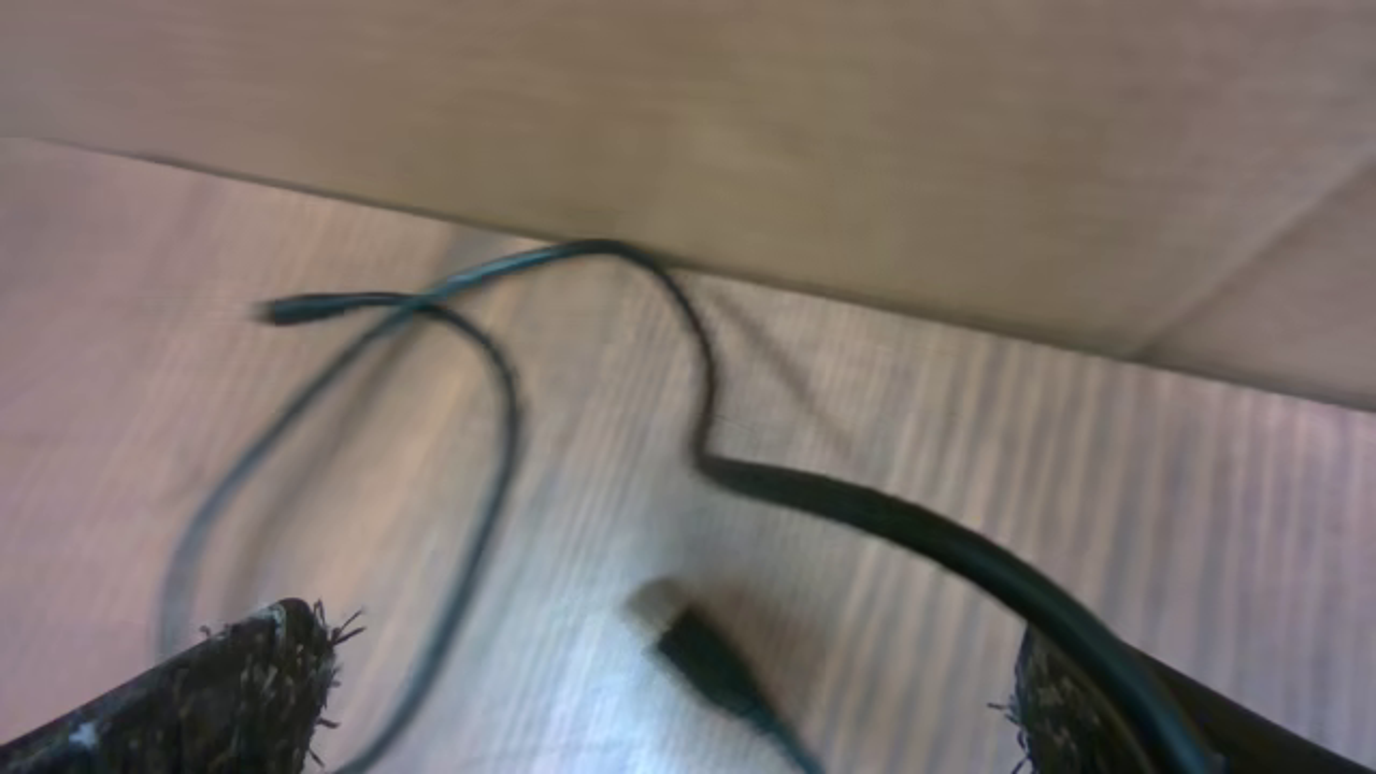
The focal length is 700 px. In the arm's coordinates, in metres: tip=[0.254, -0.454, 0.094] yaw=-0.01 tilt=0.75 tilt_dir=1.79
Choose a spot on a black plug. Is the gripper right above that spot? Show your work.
Black plug: at (691, 643)
Going straight down, the gripper lands at: (758, 621)
Offset right in the picture ≈ -0.019 m
Offset up in the picture ≈ -0.006 m
Picture right, in the arm's axes = (cos(yaw), sin(yaw)) = (cos(-0.01), sin(-0.01)) = (1.000, -0.010)
Picture up, in the arm's axes = (-sin(yaw), cos(yaw)) = (0.010, 1.000)
Move = offset right · picture right + offset up · picture up = -0.019 · (1.000, -0.010) + (-0.006) · (0.010, 1.000) = (-0.019, -0.006) m
Goal = tip + move = (0.254, -0.454) + (-0.019, -0.006) = (0.235, -0.460) m
Distance to move = √((-0.019)² + (-0.006)²) = 0.01992 m
Lined up (within 0.02 m)? 0.01992 < 0.02, so yes
